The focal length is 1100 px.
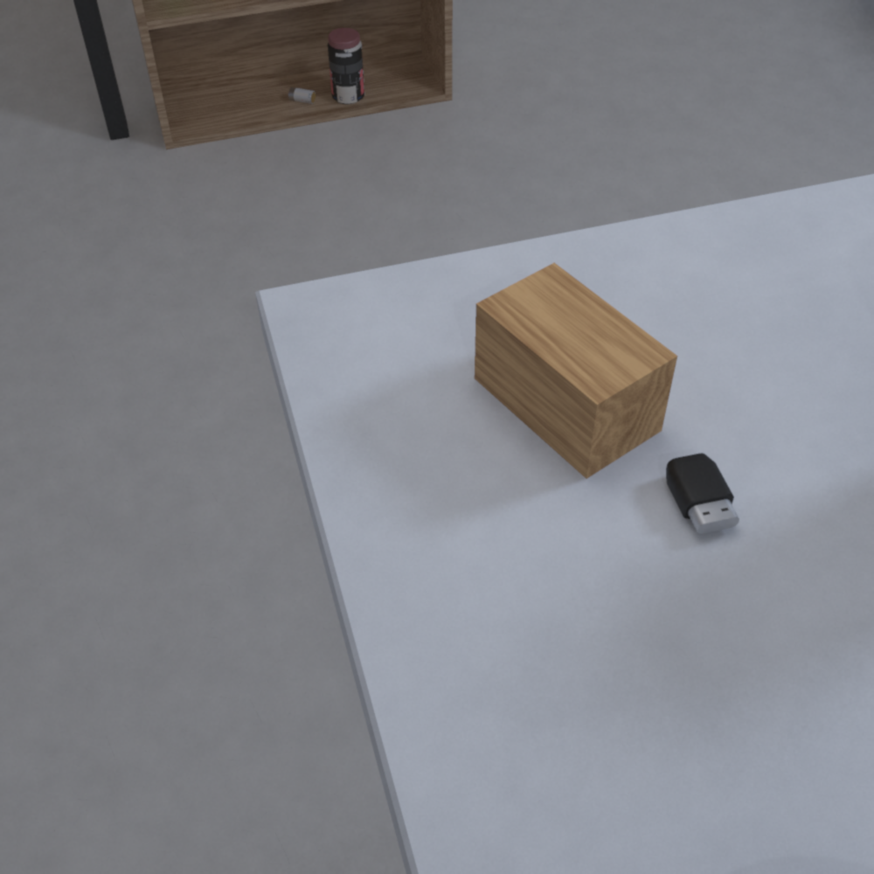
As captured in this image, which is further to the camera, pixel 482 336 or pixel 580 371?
pixel 482 336

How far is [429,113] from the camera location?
7.450 feet

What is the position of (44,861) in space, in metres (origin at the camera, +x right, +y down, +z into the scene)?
(-0.445, 0.481, 1.247)

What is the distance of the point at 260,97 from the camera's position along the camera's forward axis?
228.9 cm

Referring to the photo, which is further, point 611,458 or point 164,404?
point 164,404

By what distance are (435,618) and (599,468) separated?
10.0 centimetres

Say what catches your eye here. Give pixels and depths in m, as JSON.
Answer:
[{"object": "plug", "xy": [701, 493], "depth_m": 0.443}]

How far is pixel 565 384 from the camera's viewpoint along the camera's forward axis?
0.442m

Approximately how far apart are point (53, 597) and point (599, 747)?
4.091 feet

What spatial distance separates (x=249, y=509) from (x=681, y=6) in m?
1.699

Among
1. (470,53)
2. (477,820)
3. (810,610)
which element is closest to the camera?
(477,820)

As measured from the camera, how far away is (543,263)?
0.559m

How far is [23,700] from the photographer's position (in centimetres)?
138.2

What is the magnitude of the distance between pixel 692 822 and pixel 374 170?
1.896m

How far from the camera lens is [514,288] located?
0.477 meters

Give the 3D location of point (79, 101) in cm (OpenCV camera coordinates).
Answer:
(-75.2, -70.5, 231.3)

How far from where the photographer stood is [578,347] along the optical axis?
1.482ft

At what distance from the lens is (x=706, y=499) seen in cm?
44.1
